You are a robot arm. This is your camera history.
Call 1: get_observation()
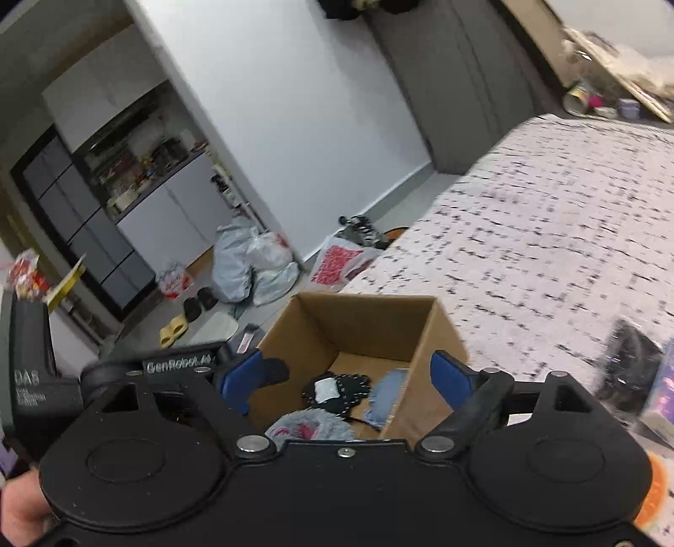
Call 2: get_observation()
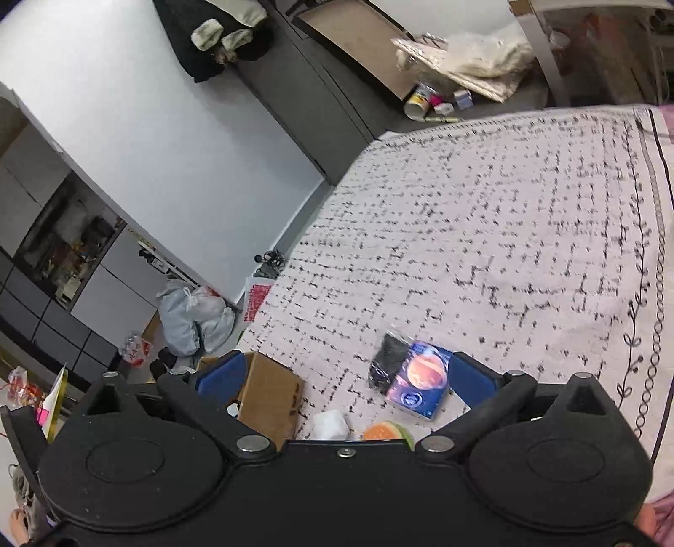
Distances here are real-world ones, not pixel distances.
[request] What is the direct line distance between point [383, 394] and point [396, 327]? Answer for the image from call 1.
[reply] ~56 mm
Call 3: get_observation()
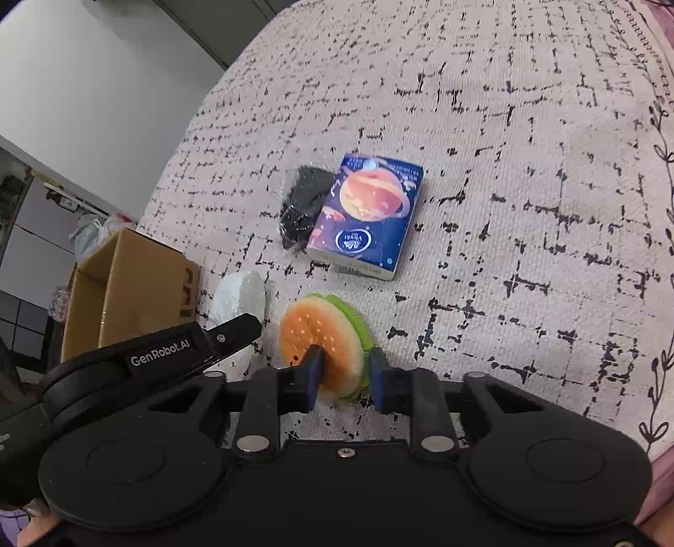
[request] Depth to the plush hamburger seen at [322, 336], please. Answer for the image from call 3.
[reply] ~138 mm
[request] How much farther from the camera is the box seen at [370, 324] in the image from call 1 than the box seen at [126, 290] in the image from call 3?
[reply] 66 mm
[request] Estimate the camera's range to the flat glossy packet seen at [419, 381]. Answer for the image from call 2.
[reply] ~285 mm
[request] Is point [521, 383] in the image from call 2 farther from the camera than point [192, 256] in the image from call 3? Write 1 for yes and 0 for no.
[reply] 0
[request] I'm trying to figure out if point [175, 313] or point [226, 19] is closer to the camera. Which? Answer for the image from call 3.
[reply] point [175, 313]
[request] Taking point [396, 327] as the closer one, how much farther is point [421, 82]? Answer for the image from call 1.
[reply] ~1009 mm
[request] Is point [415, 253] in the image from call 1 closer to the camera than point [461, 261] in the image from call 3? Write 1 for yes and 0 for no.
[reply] 0
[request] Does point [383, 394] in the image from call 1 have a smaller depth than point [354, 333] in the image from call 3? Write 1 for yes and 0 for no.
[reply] 0
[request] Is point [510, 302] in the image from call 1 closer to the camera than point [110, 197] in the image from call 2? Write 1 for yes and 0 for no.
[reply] 1
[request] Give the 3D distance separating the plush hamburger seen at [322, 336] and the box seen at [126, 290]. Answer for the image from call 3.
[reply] ~176 mm
